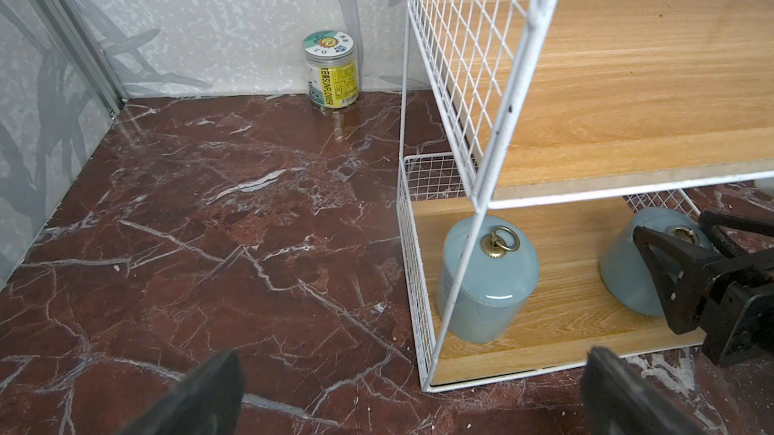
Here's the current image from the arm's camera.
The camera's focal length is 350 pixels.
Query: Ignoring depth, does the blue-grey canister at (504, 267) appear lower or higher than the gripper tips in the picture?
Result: higher
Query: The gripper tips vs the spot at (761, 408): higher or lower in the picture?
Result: higher
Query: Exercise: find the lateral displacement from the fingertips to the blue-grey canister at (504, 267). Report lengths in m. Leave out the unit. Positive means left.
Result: -0.074
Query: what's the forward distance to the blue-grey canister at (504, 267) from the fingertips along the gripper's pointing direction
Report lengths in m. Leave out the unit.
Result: 0.152
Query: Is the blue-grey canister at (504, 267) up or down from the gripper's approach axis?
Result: down
